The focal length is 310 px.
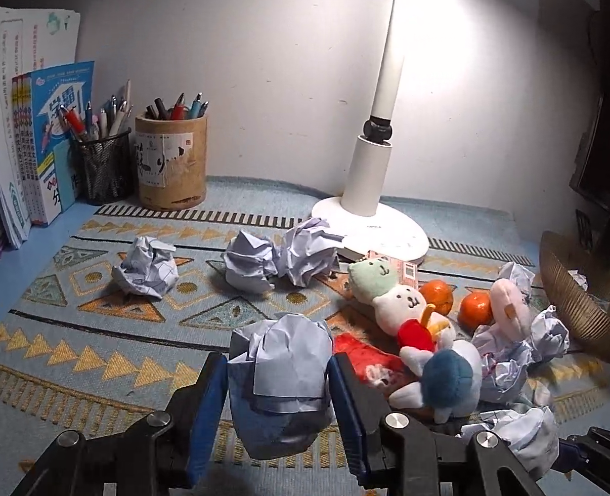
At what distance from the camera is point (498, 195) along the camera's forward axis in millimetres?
489

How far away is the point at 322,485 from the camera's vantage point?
5.66 inches

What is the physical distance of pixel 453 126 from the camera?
1.396 ft

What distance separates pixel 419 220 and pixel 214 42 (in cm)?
40.7

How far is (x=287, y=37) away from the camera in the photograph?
0.355m

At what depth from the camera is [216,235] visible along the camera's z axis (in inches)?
13.67

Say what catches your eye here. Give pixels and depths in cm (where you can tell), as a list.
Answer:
- white lamp [373,176]: 38.4 cm
- crumpled paper ball [279,373]: 10.0 cm
- wooden pen pot [172,161]: 34.4 cm
- mesh pen cup [102,166]
- woven basket [588,297]
- mat [77,358]: 17.8 cm

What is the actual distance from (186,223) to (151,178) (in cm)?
7.7

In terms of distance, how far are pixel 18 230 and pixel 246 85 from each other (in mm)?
357

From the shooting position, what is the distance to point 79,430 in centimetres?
13.3

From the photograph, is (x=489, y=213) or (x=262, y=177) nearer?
(x=262, y=177)

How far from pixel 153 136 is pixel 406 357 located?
34.6cm

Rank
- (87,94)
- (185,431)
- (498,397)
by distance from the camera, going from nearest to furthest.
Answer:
(185,431), (498,397), (87,94)

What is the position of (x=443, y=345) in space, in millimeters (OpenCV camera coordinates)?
(91, 60, 179)

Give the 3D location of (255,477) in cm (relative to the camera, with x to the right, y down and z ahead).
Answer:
(-2.6, 13.2, 14.2)

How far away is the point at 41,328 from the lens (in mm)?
188

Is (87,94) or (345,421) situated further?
(87,94)

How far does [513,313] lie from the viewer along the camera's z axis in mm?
201
